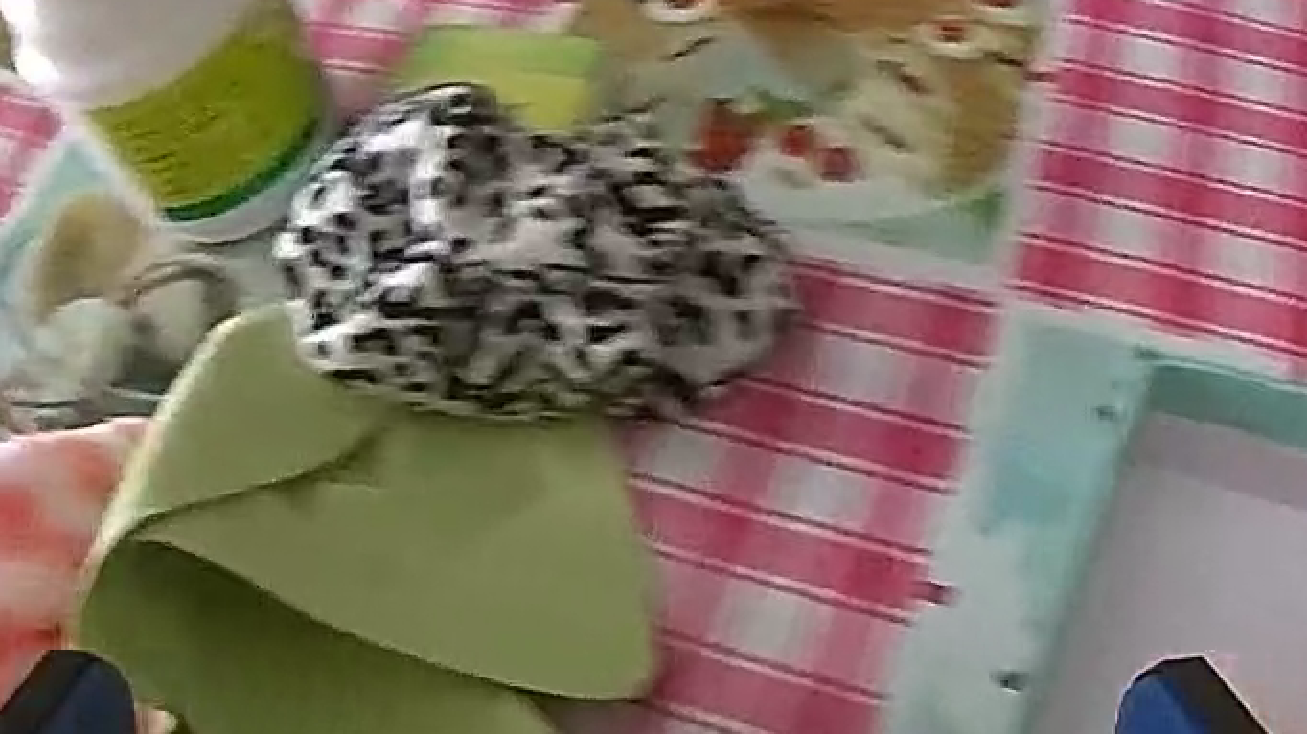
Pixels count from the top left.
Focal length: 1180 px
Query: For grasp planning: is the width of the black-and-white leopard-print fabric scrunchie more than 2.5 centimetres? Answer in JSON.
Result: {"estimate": true}
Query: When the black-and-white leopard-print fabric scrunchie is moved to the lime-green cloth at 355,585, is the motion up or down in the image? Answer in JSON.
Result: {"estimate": "down"}
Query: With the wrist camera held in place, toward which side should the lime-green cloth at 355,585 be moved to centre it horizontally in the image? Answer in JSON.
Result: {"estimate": "right"}
